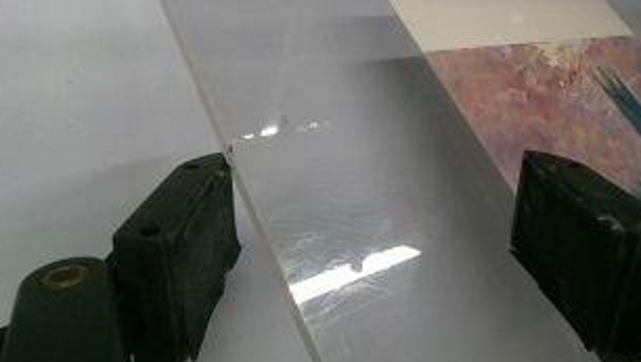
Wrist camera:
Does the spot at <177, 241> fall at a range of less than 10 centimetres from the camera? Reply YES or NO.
YES

